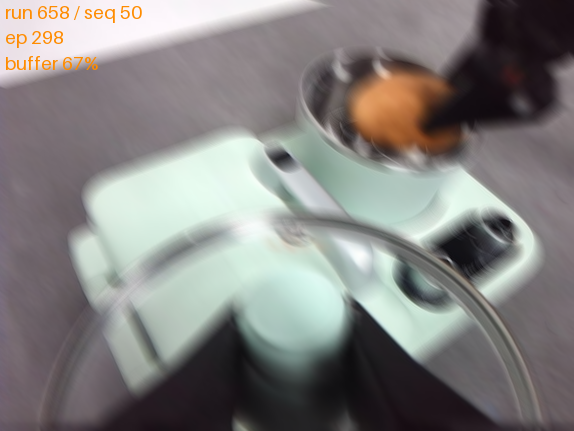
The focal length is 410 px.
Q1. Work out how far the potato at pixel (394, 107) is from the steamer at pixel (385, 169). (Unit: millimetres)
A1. 62 millimeters

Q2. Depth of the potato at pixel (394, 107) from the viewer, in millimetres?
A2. 339 millimeters

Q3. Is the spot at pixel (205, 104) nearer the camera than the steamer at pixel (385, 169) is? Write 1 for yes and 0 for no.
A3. 0

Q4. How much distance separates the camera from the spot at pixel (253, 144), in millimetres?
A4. 391 millimeters

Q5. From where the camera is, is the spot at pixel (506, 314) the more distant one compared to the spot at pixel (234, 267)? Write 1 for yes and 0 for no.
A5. 1

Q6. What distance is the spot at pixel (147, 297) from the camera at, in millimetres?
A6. 285 millimeters

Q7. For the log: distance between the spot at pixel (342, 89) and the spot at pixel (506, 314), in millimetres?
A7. 272 millimeters

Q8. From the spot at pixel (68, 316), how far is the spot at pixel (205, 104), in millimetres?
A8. 317 millimeters

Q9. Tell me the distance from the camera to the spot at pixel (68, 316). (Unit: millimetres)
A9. 358 millimeters

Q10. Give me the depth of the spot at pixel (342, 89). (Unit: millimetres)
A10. 398 millimeters

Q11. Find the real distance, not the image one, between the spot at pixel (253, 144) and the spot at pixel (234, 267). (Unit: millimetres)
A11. 137 millimeters

